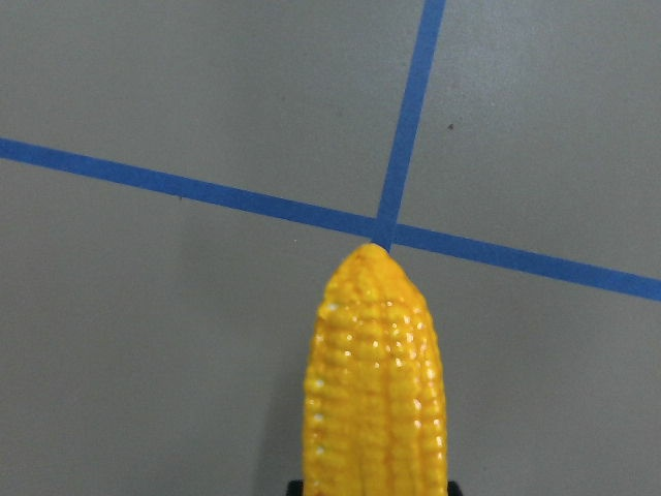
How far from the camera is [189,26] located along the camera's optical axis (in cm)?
24.1

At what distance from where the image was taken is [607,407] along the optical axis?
0.755 feet

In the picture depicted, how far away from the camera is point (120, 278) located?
240 millimetres

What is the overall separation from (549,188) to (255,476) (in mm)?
203

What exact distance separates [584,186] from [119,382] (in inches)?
9.84

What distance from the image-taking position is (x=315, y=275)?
9.31 inches

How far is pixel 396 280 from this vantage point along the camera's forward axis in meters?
0.142

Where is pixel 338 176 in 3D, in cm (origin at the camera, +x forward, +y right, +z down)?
(23.7, 0.4, -3.5)

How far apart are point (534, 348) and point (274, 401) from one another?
0.427ft

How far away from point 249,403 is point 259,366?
1.9 cm

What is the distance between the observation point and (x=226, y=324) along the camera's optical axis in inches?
9.36

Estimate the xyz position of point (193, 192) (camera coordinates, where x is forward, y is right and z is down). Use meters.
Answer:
(0.240, -0.069, -0.027)

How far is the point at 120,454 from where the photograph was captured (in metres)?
0.238

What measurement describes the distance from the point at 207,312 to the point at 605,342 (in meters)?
0.196

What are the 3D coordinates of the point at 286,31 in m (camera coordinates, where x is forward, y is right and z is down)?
(0.239, -0.022, -0.108)

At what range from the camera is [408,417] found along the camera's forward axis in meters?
0.124

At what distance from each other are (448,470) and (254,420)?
0.323ft

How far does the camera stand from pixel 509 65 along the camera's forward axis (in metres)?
0.235
